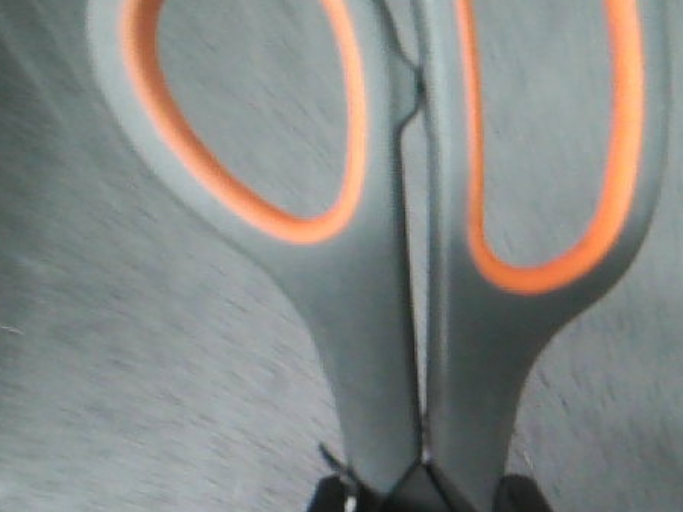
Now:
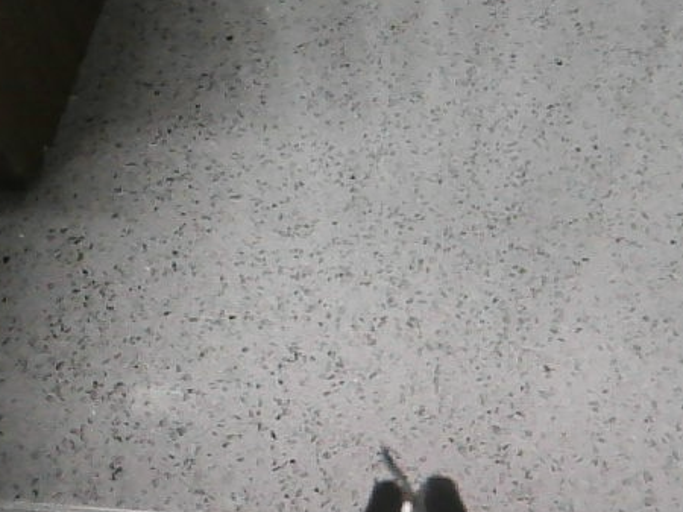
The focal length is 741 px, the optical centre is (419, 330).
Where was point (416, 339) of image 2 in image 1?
out of view
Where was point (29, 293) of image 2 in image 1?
out of view
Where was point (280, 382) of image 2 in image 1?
out of view
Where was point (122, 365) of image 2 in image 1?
out of view
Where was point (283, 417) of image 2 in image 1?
out of view
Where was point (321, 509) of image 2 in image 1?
out of view
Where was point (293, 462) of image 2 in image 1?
out of view
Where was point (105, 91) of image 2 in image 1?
out of view
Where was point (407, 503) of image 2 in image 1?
on the gripper
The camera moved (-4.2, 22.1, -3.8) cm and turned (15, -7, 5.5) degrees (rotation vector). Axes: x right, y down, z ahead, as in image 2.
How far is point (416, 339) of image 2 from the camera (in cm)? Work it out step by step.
Same point in image 1: out of view, so can't triangulate
Depth by eye ≈ 27.1 cm
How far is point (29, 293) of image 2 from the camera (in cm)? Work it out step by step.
Same point in image 1: out of view, so can't triangulate
Depth by eye ≈ 27.9 cm
